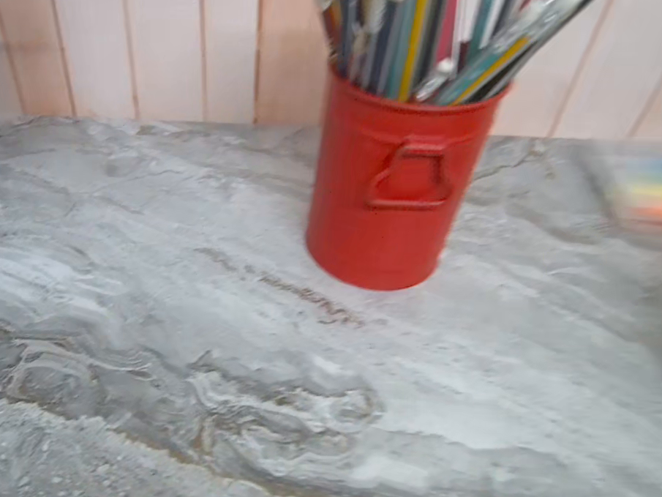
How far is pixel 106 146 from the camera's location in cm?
42.9

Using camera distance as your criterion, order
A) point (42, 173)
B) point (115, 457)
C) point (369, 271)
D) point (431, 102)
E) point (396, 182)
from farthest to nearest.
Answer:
point (42, 173)
point (369, 271)
point (396, 182)
point (431, 102)
point (115, 457)

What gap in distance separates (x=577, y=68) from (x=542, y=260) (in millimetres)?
215

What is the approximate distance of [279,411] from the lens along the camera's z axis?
257 mm

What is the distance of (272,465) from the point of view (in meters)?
0.233

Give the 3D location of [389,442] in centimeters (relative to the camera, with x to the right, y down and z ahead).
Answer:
(2.7, 9.2, 25.6)

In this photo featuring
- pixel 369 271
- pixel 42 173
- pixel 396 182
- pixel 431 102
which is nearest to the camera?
pixel 431 102

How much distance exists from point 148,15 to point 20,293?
0.274 meters

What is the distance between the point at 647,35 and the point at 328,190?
1.123 ft

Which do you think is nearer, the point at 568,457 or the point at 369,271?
the point at 568,457

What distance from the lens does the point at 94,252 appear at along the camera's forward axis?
32.4 centimetres

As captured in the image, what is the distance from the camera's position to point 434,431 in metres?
0.266

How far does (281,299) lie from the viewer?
1.043 ft

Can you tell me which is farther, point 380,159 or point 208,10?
point 208,10

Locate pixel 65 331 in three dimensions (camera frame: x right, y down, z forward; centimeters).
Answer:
(-16.1, 4.6, 26.8)

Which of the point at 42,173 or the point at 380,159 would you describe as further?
the point at 42,173

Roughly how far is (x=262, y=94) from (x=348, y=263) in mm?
235

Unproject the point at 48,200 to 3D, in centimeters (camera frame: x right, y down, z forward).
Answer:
(-22.6, -3.8, 36.0)

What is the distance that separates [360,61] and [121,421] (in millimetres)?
207

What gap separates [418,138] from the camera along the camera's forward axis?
0.900 feet

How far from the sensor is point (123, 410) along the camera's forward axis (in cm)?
23.9

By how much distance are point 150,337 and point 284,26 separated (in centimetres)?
30.4

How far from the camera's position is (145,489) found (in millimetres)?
211
